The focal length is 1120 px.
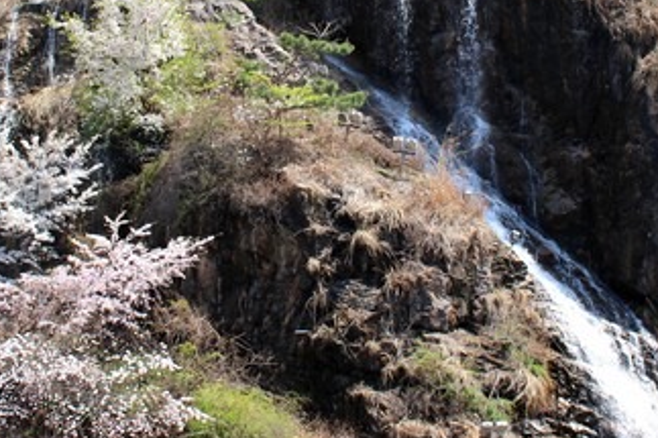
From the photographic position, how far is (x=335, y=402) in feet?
56.2

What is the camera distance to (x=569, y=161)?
22.3 m

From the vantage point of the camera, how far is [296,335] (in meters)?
17.7

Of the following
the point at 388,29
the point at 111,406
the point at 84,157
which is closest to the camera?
the point at 111,406

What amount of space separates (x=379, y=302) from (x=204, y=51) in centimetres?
729

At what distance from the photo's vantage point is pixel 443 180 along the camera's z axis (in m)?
19.7

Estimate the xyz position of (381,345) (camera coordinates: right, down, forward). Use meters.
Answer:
(0.80, 1.88, 17.09)

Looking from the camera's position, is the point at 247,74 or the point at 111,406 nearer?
the point at 111,406

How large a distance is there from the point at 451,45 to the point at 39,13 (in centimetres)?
864

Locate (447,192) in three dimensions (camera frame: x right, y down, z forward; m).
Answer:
(2.03, -0.46, 19.16)

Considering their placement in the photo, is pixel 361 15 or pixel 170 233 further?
pixel 361 15

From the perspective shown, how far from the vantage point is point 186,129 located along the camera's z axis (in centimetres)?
1980

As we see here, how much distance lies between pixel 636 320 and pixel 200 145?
8468mm

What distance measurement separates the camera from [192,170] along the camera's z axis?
1928 cm

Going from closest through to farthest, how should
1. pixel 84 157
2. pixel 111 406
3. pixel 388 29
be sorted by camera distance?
pixel 111 406, pixel 84 157, pixel 388 29

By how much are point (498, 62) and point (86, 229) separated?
9.32 m

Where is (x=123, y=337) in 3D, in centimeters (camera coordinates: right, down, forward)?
(-320, 181, 1784)

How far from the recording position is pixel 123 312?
17.6m

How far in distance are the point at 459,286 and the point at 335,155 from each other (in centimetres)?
340

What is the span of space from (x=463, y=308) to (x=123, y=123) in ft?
23.7

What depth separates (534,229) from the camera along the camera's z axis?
72.4 ft

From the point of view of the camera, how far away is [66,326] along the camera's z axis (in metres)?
16.9
